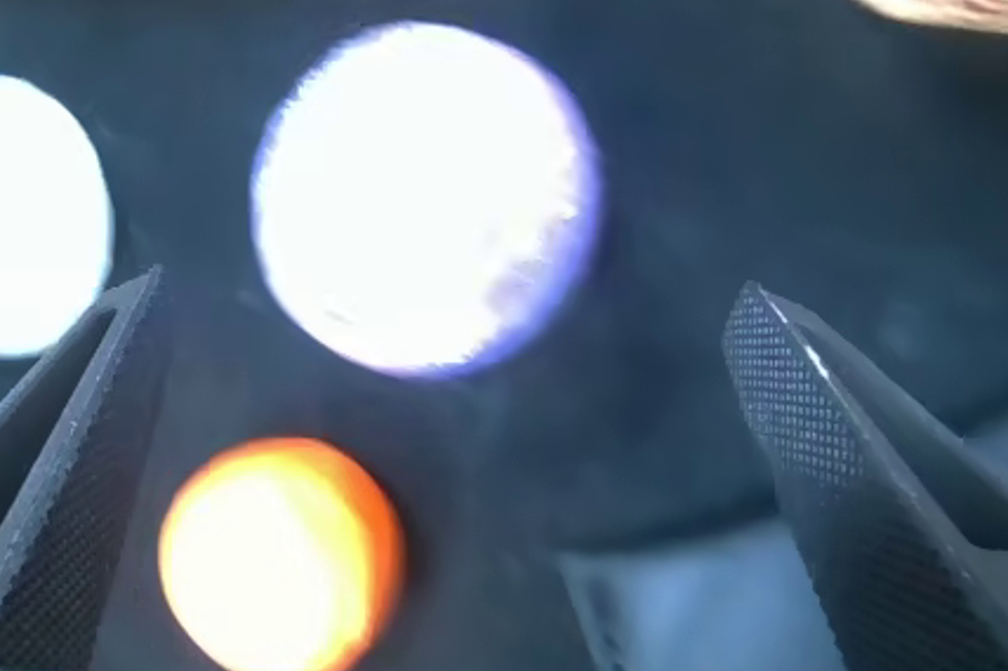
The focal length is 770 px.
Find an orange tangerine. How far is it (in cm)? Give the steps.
Position in the image: (281, 559)
Opposite edges: (195, 470), (372, 647)
Size in pixels = sqrt((372 - 195)^2 + (647 - 470)^2) = 250 px
Physical size ≈ 7.7 cm
Distance from the camera = focal length * physical size / size in pixels = 770 * 7.7 / 250 = 23.7 cm
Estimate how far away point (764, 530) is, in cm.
23.5
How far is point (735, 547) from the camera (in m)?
0.237
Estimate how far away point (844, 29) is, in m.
0.216
